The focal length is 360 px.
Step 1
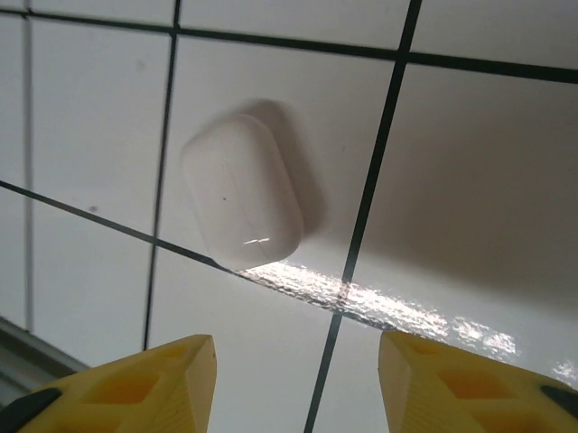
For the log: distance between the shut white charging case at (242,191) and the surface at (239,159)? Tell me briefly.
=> approx 1.3 centimeters
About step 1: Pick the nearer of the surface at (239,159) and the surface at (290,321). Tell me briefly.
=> Closer: the surface at (239,159)
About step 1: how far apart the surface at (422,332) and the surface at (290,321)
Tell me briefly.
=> approx 5.5 centimeters
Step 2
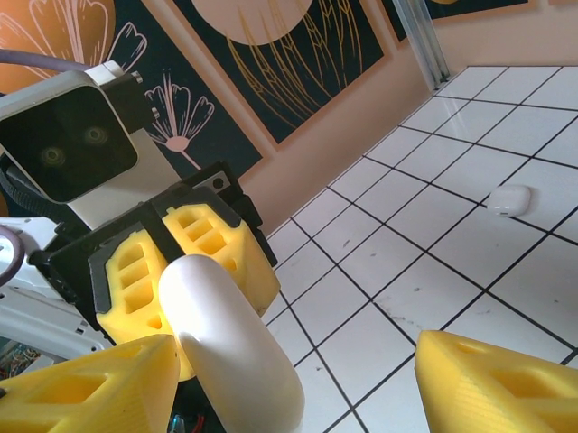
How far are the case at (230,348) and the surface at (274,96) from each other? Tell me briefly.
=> Around 69.9 centimeters.
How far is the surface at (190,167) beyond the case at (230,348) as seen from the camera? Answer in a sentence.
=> The surface at (190,167) is 62.8 centimeters farther back.
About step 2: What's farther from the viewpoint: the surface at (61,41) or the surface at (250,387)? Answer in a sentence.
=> That's the surface at (61,41).
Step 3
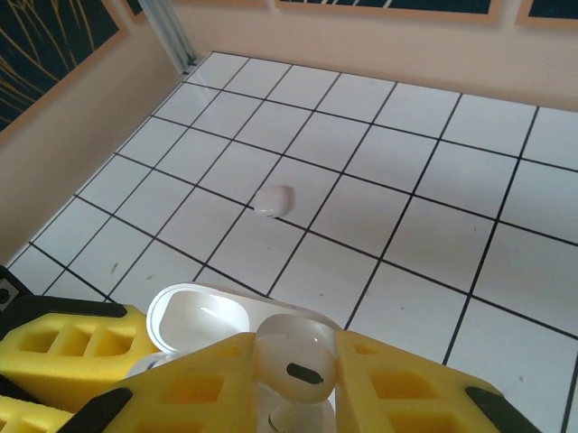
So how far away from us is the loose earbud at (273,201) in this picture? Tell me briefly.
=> 49.0 centimeters or so.
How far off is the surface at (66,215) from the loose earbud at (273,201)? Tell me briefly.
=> Straight line: 35.6 centimeters.
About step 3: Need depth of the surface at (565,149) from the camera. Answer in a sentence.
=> I'd estimate 43.7 centimeters.
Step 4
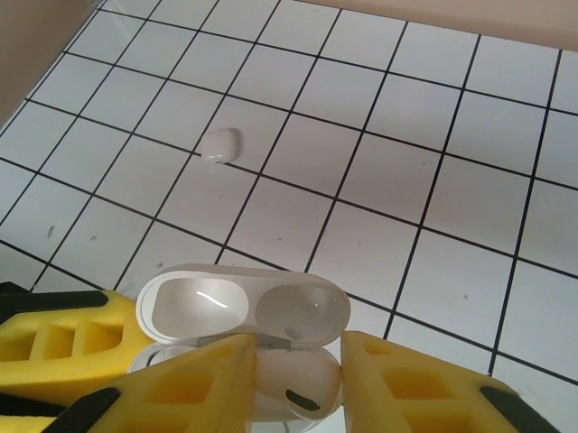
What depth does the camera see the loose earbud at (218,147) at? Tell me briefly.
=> 45.6 centimeters from the camera.
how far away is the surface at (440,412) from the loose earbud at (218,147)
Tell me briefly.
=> About 43.3 centimeters.
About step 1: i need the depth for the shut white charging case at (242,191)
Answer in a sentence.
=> It's roughly 13.9 centimeters from the lens.
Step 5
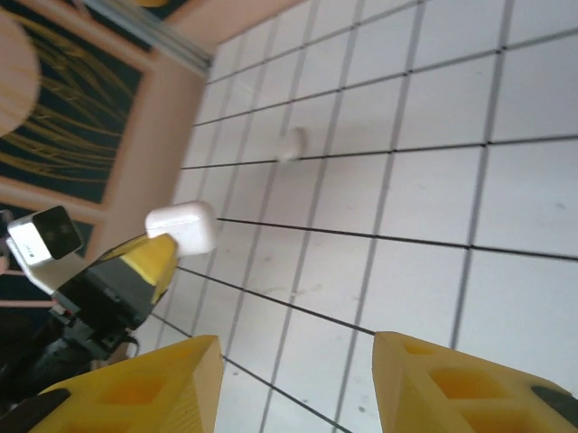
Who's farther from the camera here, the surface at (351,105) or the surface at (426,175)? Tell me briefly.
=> The surface at (351,105), I'd say.
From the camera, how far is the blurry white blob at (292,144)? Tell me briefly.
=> About 52.2 centimeters.
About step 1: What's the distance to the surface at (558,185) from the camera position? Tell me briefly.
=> 11.2 centimeters from the camera.
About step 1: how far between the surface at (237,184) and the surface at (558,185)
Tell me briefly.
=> ~10.9 centimeters
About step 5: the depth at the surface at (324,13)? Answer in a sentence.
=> It's 56.8 centimeters away.
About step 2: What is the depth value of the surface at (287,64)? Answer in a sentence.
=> Its depth is about 71.2 centimeters.
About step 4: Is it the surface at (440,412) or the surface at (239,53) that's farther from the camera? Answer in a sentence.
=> The surface at (239,53) is the farther one.
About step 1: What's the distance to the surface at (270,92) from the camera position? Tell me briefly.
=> Estimated at 14.4 centimeters.
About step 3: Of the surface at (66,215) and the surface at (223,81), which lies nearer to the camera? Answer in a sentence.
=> That would be the surface at (66,215).
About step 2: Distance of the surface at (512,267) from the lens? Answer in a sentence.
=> Its depth is about 40.4 centimeters.
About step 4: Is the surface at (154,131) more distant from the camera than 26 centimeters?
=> yes
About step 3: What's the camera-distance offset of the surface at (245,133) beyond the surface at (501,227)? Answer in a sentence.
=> The gap is 18.2 centimeters.
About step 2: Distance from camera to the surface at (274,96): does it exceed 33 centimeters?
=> yes
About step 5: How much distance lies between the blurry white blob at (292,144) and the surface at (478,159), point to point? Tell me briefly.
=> 26.1 centimeters or so.
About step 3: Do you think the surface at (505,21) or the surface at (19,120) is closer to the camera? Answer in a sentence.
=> The surface at (505,21) sits closer.
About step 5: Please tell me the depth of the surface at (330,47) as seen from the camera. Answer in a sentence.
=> The depth is 53.4 centimeters.
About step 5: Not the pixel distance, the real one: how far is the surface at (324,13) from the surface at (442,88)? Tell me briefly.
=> Close to 28.7 centimeters.
